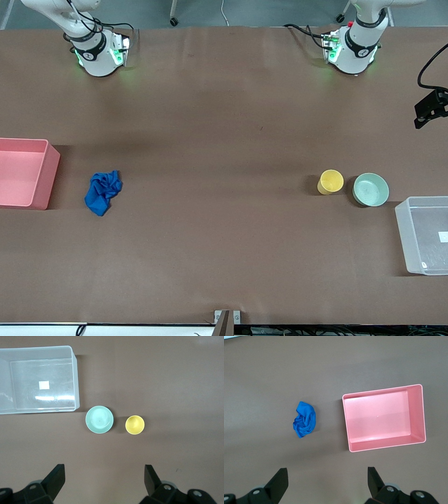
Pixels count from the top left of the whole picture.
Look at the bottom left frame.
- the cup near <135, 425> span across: 0.083 metres
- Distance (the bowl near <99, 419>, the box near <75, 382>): 0.194 metres
